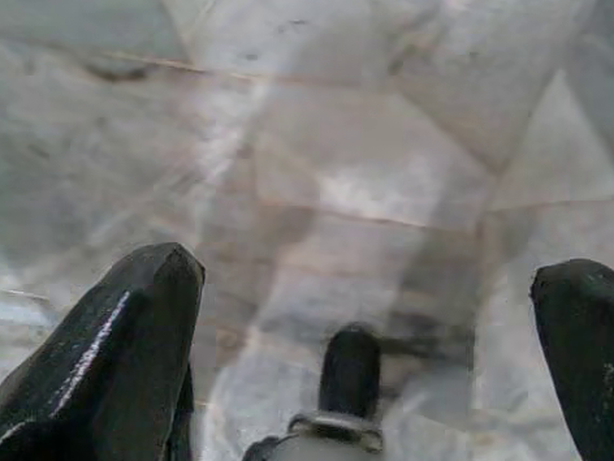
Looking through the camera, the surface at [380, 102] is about 65.3 centimeters away.
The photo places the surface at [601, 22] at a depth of 64.5 centimeters.
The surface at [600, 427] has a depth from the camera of 7.8 centimeters.
